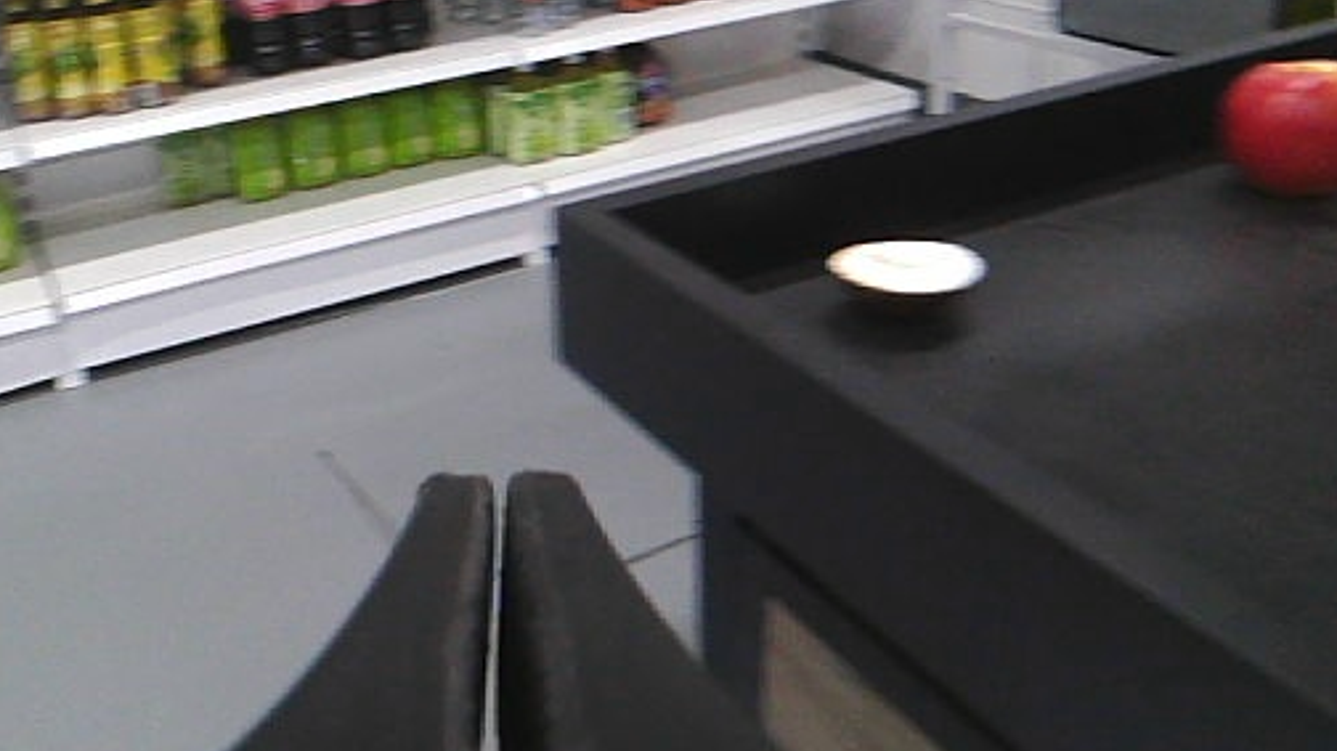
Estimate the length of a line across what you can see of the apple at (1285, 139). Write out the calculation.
True span ≈ 8.5 cm
Opposite edges: (1285, 62), (1285, 195)
Apparent span = 195 - 62 = 133 px
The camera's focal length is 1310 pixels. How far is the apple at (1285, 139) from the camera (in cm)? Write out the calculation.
Distance = focal length * true span / apparent span = 1310 * 8.5 / 133 = 83.7 cm
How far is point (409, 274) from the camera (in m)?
2.538
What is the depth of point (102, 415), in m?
2.207
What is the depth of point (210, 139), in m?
2.609
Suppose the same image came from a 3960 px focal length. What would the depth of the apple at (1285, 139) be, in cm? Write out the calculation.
Distance = focal length * true span / apparent span = 3960 * 8.5 / 133 = 253.1 cm
